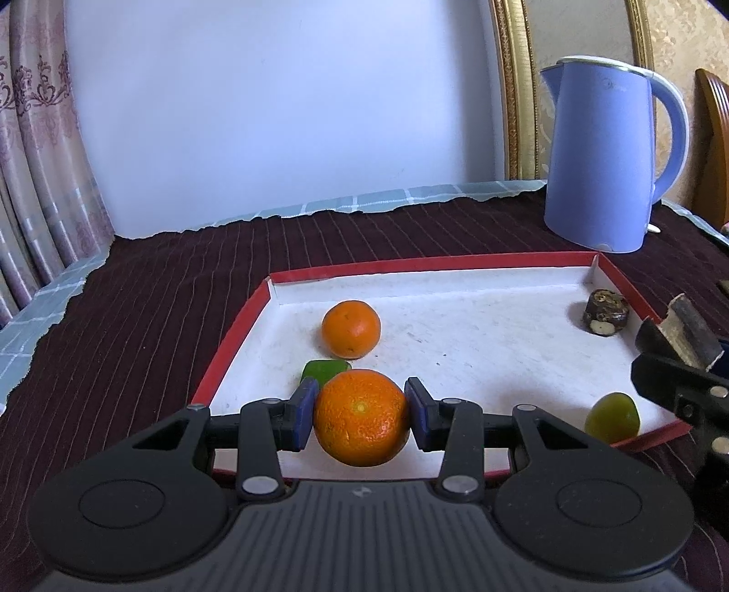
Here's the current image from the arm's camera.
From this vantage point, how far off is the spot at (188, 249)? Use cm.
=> roughly 49.9 cm
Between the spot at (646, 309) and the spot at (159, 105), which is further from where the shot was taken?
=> the spot at (159, 105)
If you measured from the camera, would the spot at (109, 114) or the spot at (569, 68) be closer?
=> the spot at (569, 68)
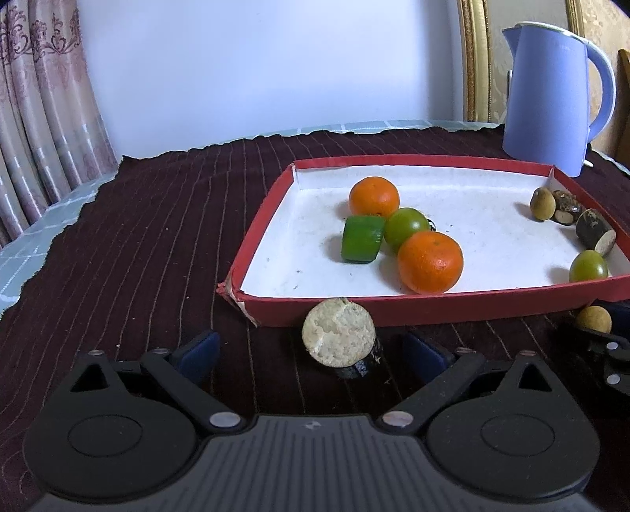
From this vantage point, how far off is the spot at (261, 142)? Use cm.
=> roughly 51.5 cm
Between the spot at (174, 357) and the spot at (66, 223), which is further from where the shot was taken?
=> the spot at (66, 223)
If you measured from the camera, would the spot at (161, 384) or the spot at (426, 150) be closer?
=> the spot at (161, 384)
